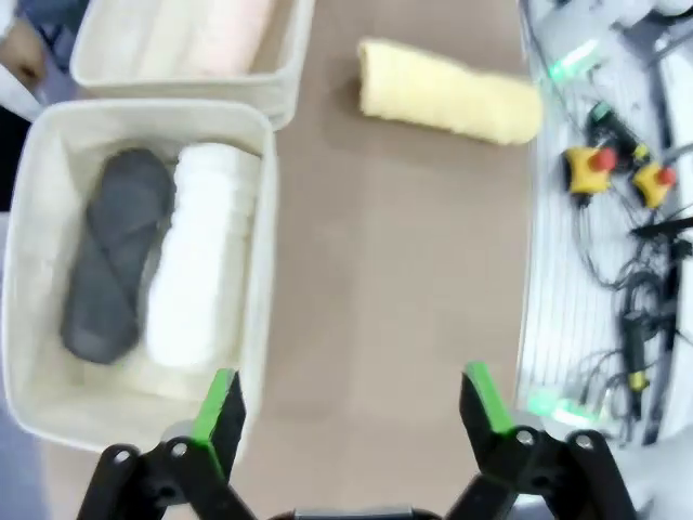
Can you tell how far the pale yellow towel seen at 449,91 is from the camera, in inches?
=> 14.9 inches
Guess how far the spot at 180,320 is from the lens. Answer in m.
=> 0.317 metres
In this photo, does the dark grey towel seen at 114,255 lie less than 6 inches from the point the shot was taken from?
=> no
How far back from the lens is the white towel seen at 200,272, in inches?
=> 12.7 inches
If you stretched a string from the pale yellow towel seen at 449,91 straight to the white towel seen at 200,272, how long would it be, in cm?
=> 30.9 centimetres
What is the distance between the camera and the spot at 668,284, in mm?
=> 682 millimetres
